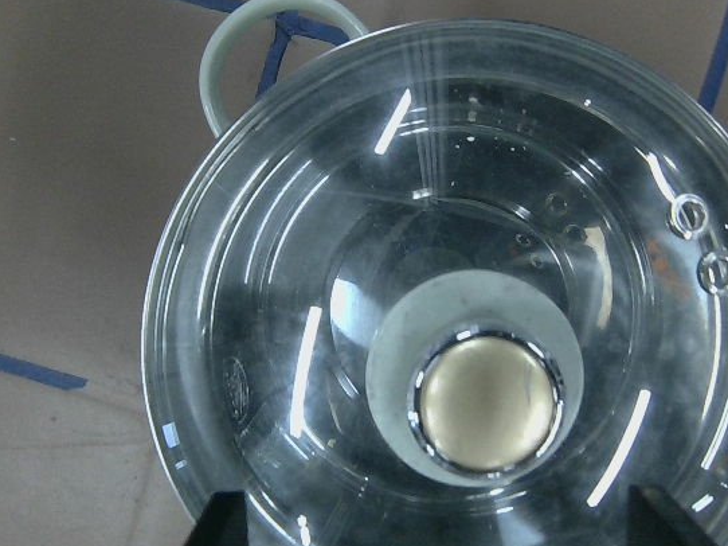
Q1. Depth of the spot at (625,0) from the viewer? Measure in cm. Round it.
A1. Approx. 34cm.

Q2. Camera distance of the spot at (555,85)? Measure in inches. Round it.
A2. Approx. 9in.

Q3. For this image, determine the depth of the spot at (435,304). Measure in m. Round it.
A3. Approx. 0.18m.

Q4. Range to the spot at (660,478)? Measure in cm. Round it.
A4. Approx. 24cm.

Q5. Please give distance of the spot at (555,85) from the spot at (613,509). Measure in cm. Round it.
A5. Approx. 17cm.

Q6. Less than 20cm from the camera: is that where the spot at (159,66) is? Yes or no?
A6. No.

